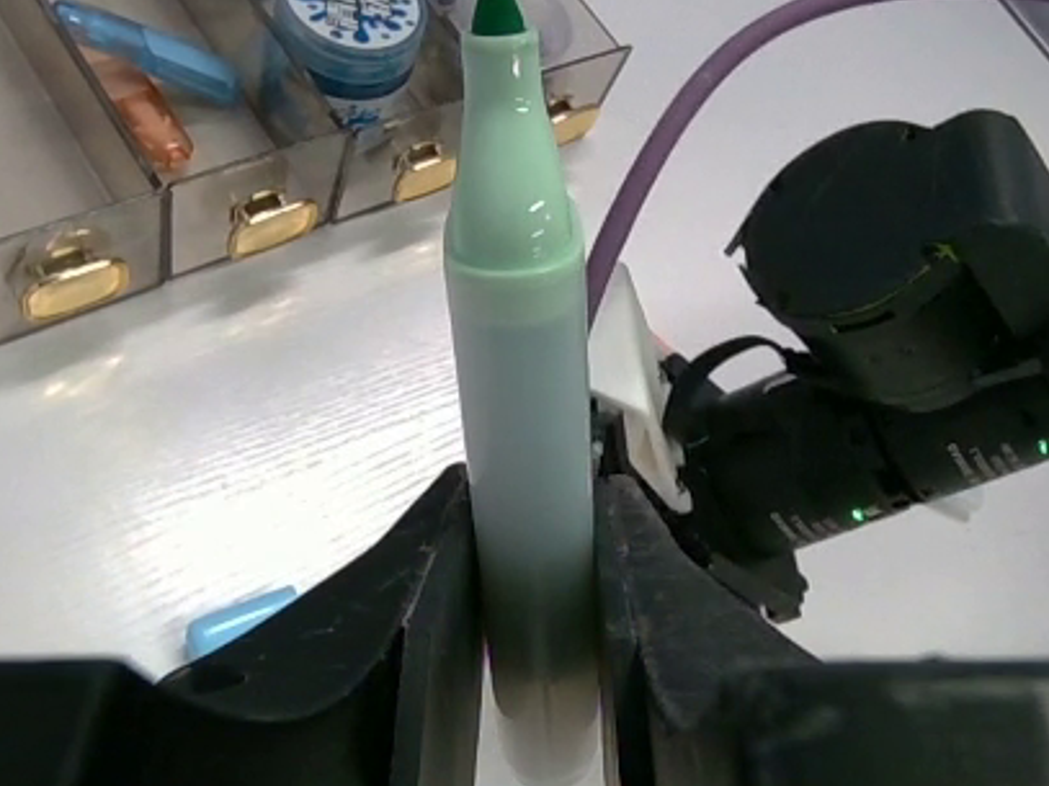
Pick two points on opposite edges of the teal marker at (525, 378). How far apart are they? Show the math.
Physical size ≈ 1.3 cm
Endpoints: (459, 381), (585, 376)
Size in pixels = √((585 − 459)² + (381 − 376)²) = 126 px
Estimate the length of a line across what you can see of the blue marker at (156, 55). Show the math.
Physical size ≈ 7.8 cm
Endpoints: (60, 19), (239, 86)
Size in pixels = √((239 − 60)² + (86 − 19)²) = 191 px
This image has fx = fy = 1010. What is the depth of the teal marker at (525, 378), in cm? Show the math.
Distance = focal length × physical size / size in pixels = 1010 × 1.3 / 126 = 10.4 cm
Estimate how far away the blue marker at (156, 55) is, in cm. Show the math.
Distance = focal length × physical size / size in pixels = 1010 × 7.8 / 191 = 41.2 cm
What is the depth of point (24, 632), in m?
0.345
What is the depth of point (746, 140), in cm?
58.9
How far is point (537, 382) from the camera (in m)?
0.103
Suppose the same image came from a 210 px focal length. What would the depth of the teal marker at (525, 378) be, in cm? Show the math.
Distance = focal length × physical size / size in pixels = 210 × 1.3 / 126 = 2.2 cm
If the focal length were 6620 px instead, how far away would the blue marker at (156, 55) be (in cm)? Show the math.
Distance = focal length × physical size / size in pixels = 6620 × 7.8 / 191 = 270.3 cm
